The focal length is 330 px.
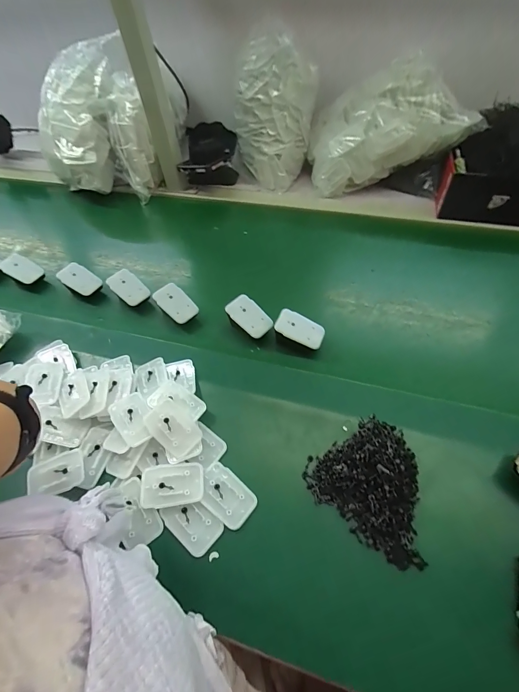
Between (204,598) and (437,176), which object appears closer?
(204,598)

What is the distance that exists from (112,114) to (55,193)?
26.8cm

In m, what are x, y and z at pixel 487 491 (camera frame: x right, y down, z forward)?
(0.247, 0.158, 0.357)

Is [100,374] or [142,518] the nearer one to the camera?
[142,518]

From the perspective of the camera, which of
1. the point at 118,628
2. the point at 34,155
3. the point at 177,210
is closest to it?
the point at 118,628

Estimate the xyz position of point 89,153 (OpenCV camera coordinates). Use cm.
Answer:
(-33.5, -38.1, 65.1)

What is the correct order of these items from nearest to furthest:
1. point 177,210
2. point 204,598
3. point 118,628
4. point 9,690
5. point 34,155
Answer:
point 9,690, point 118,628, point 204,598, point 177,210, point 34,155

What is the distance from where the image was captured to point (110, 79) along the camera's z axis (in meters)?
0.605

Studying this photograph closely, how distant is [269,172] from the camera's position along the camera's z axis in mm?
696

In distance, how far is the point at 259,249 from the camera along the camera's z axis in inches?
27.50

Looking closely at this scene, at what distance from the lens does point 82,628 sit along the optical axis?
178mm

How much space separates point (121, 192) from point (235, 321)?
1.629 feet

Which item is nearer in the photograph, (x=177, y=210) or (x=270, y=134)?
(x=270, y=134)

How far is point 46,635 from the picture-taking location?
0.166 meters

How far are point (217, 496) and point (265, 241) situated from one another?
501 mm

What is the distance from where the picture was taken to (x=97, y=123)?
63.2cm

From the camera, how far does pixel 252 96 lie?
1.969 feet

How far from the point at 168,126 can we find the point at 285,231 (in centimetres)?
31.5

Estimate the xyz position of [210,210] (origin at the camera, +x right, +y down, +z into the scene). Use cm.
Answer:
(-10.6, -29.5, 71.9)

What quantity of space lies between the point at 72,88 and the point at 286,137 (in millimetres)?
404

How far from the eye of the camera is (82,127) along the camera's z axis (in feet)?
2.014

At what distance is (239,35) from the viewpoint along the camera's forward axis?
0.637m

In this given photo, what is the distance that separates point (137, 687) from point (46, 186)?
0.958 m
